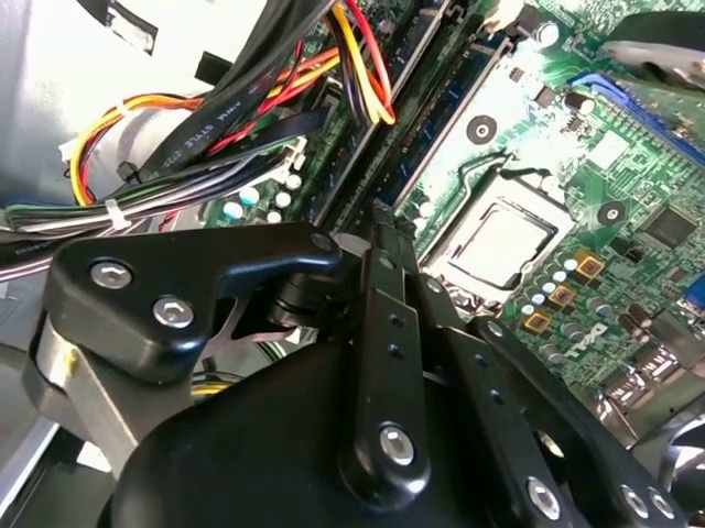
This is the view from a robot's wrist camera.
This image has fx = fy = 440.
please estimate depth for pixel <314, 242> About 112mm from the camera.
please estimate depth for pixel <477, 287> About 204mm from the camera.
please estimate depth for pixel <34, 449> About 164mm from the camera.
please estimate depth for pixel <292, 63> About 111mm from the camera.
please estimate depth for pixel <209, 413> About 62mm from the camera.
